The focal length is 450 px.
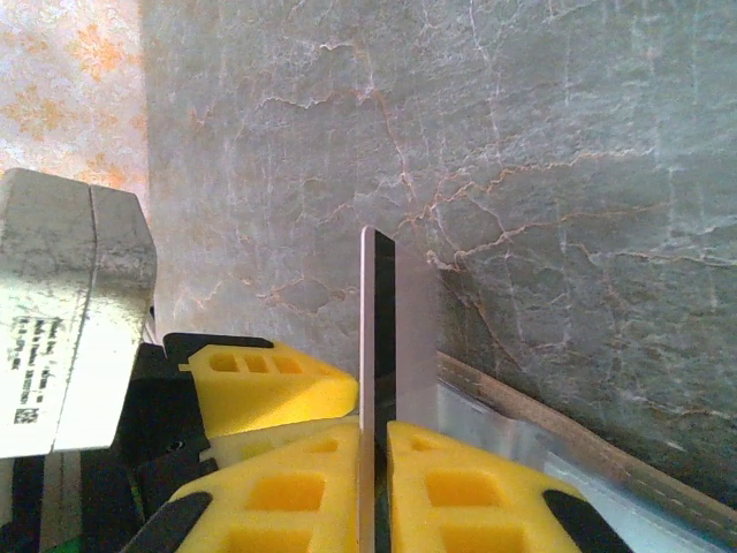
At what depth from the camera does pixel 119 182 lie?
565 mm

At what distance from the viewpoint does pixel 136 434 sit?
130 mm

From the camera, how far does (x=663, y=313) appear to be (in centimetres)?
9.0

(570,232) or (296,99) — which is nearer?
(570,232)

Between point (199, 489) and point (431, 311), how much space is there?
9.2 cm

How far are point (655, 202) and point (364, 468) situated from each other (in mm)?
77

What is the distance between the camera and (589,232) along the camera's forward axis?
3.96 inches

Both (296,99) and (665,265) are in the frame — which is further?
(296,99)

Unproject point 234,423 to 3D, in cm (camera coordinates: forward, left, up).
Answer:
(14.7, 4.6, -4.9)

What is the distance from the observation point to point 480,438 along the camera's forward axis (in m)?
0.132

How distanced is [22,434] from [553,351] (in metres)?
0.110

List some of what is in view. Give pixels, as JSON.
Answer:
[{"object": "card", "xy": [380, 334]}]

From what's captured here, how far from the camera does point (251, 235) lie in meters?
0.263

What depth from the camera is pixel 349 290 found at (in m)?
0.183

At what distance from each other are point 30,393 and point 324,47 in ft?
0.519

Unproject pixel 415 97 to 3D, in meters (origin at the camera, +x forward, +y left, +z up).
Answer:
(0.141, -0.013, 0.055)

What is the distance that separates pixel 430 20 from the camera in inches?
5.23

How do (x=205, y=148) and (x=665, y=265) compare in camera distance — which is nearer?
(x=665, y=265)
